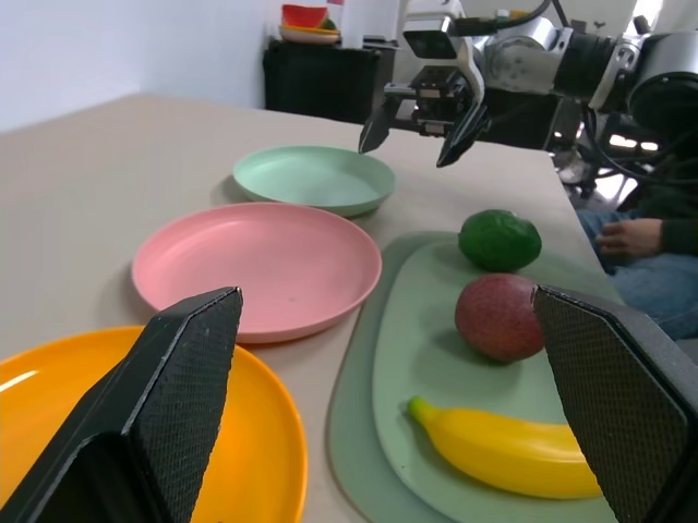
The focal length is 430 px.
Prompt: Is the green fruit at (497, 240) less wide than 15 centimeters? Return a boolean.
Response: true

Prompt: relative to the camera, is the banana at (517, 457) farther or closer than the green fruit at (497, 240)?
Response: closer

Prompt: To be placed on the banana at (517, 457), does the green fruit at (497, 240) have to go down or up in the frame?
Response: down

